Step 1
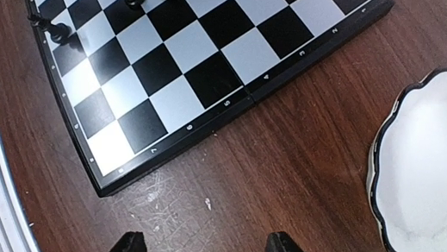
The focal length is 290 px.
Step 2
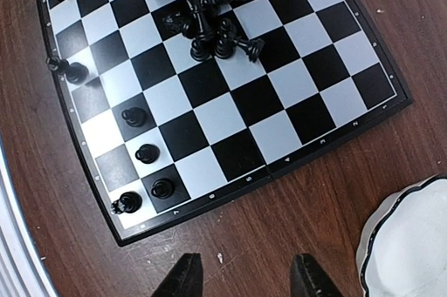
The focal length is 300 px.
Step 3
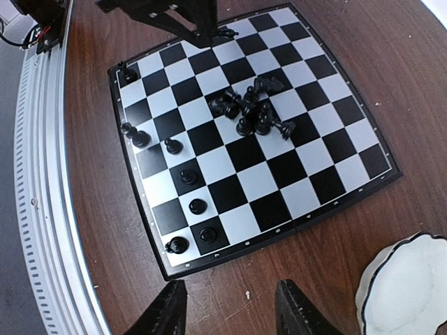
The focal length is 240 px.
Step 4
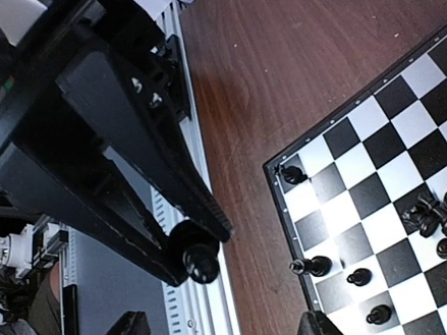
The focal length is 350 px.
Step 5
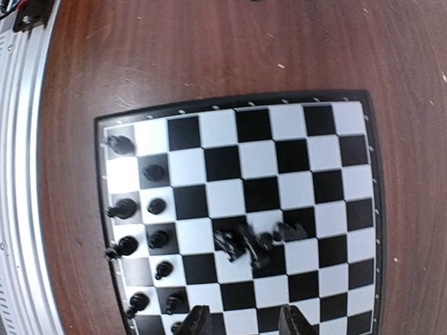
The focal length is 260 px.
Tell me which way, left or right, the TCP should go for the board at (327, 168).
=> right
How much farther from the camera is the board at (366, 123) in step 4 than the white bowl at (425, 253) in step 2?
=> 2.7 in
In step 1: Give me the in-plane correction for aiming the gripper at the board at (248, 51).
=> right 1.3 in; up 1.2 in
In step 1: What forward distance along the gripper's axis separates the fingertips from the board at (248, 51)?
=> 5.5 in
